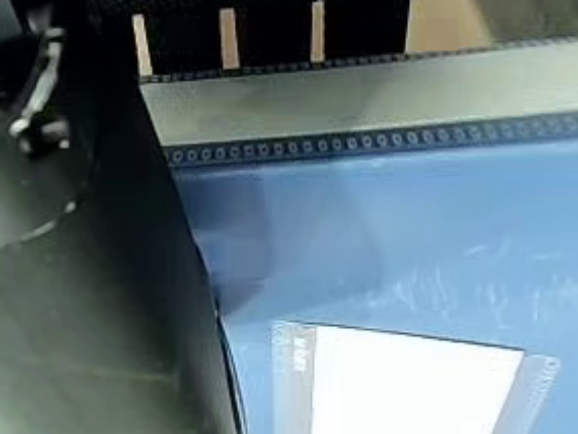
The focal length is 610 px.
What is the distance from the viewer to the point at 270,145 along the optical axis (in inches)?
3.69

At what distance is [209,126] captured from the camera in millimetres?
97

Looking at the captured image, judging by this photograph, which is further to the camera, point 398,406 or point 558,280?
point 398,406

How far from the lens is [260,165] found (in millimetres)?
91

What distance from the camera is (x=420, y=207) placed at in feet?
0.326

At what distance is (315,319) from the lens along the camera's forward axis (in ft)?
0.379

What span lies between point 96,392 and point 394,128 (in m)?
0.058

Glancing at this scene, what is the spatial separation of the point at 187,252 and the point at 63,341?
0.019 metres

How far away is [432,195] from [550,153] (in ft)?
0.057

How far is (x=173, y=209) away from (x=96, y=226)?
0.015 meters

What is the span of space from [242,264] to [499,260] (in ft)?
0.137

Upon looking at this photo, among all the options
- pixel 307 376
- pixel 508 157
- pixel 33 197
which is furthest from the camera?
pixel 307 376

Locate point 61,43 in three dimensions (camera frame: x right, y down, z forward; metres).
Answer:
(-0.022, -0.017, 0.056)

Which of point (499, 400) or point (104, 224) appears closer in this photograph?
point (104, 224)

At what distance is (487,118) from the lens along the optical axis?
0.099 m

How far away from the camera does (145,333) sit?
0.235 ft

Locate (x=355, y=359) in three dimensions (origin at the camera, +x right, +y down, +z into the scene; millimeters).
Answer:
(12, 27, 125)

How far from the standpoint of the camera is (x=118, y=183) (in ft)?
0.204

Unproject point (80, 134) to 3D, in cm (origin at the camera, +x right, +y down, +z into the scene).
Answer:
(-2.0, -0.8, 5.7)

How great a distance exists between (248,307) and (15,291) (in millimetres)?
57

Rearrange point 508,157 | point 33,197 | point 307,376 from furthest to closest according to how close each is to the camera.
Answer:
1. point 307,376
2. point 508,157
3. point 33,197

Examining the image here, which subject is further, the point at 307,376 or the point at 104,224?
the point at 307,376

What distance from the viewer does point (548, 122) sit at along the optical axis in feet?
0.326
